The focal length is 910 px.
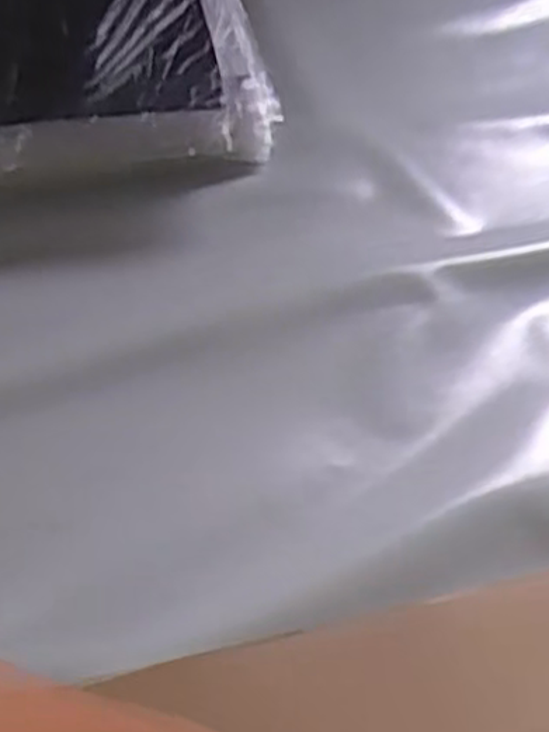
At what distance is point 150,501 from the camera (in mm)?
596

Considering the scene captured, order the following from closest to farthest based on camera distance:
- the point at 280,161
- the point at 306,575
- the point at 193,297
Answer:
the point at 306,575 → the point at 193,297 → the point at 280,161

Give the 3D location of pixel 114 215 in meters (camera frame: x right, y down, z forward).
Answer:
(-0.123, -0.112, 0.723)

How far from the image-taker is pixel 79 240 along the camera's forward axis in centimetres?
71.4

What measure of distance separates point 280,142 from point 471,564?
39.3cm

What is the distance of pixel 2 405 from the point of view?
0.624 meters

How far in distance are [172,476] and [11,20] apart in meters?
0.433

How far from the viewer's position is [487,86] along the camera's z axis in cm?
83.2

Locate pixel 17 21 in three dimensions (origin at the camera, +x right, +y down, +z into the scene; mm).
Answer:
(-213, -279, 802)

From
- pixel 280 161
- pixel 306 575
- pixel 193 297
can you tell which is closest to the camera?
pixel 306 575

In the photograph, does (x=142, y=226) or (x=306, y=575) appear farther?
(x=142, y=226)

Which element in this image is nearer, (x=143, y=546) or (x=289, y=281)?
(x=143, y=546)

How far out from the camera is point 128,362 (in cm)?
65.0

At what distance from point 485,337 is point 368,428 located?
0.371ft

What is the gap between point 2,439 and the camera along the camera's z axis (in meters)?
0.609

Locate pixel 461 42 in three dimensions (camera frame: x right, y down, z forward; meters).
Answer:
(0.163, -0.279, 0.862)

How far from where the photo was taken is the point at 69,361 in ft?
2.142

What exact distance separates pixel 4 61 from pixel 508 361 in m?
0.460

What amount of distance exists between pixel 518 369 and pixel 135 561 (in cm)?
28.8

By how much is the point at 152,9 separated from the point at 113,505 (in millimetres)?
415

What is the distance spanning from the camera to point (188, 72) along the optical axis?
75.4 cm

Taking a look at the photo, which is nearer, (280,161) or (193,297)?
(193,297)

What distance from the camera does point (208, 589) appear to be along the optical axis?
571 mm
